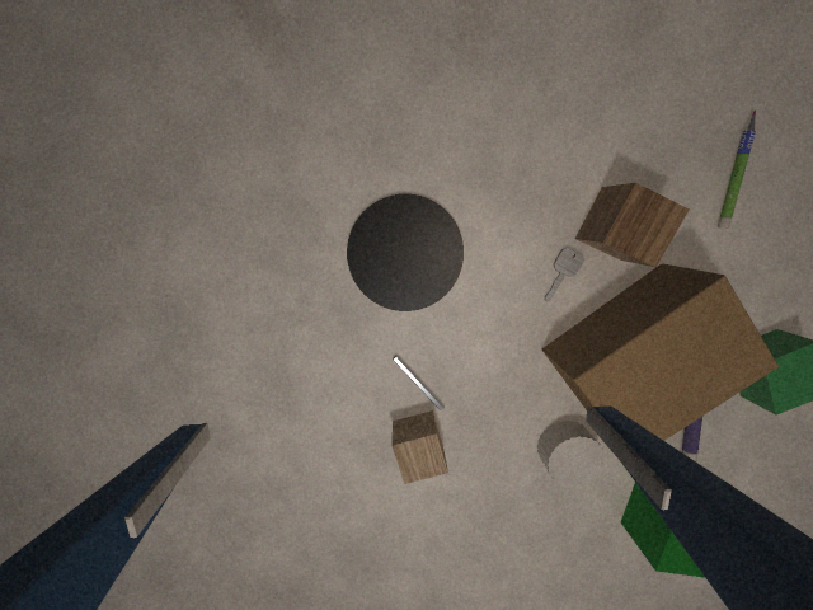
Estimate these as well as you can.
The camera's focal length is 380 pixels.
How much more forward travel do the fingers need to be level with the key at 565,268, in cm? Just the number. 25.1
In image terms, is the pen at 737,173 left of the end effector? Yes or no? No
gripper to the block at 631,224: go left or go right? right
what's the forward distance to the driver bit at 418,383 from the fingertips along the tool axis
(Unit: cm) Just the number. 24.6
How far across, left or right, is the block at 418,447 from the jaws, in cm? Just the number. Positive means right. +2.0
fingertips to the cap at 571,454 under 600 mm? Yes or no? Yes
